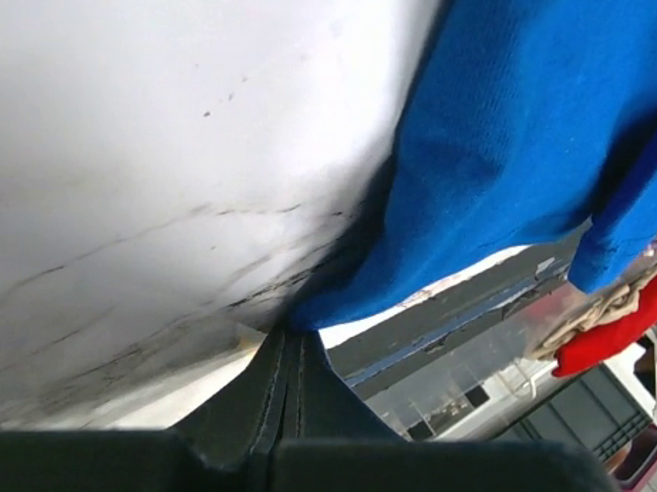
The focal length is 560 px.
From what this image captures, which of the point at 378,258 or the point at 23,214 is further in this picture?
the point at 378,258

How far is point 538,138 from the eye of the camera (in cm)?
11.6

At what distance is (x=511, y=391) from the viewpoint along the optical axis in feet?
8.583

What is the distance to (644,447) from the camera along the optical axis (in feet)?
8.251

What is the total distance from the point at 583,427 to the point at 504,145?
284.6 centimetres

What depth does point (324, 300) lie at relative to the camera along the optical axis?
0.442ft

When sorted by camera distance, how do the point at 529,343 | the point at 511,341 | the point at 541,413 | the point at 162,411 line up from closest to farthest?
the point at 162,411 → the point at 511,341 → the point at 529,343 → the point at 541,413

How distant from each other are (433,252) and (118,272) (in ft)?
0.200

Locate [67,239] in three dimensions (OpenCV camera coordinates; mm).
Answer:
(-35, -1, 74)

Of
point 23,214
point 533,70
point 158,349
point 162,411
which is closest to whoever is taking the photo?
point 23,214

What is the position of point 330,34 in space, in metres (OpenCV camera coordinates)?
(0.000, -0.027, 0.071)

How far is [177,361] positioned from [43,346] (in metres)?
0.040

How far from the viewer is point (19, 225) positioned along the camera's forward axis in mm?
66

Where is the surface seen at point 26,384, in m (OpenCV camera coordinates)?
(-0.054, 0.025, 0.097)

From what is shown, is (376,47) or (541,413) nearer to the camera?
(376,47)

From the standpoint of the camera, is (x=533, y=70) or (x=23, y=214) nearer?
(x=23, y=214)

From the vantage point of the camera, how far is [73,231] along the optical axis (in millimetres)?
73

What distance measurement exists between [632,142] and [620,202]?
1.5 cm

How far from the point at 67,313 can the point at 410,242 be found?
0.063 m

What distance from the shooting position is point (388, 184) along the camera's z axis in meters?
0.116

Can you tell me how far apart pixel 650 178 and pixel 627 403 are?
9.633 feet

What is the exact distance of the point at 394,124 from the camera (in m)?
0.098

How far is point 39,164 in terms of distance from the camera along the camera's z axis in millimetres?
61
